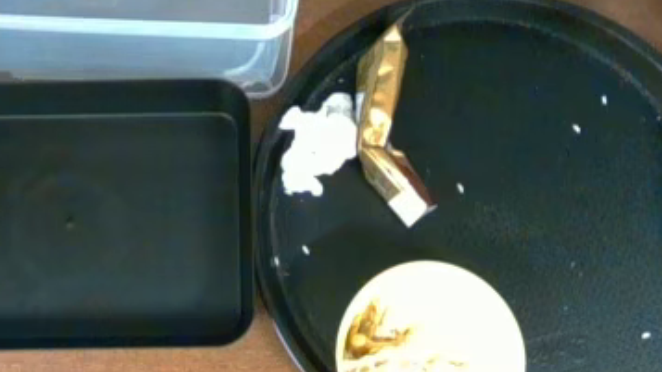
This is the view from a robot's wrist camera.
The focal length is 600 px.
From the camera, how far is the point at pixel <429, 352> in inches?
Approximately 16.5 in.
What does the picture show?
A round black tray holds a crumpled white tissue, a gold wrapper and a stained white bowl or cup, beside a black rectangular tray and a clear plastic container.
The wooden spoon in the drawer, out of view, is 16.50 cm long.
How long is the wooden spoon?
16.50 cm
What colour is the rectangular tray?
The rectangular tray is black.
Distance from point <622, 261> to the point at pixel <429, 352> in inches?
Approximately 6.5 in.
depth of point <2, 369>
I need it in inches.
Approximately 15.5 in.
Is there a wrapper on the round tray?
Yes, there is.
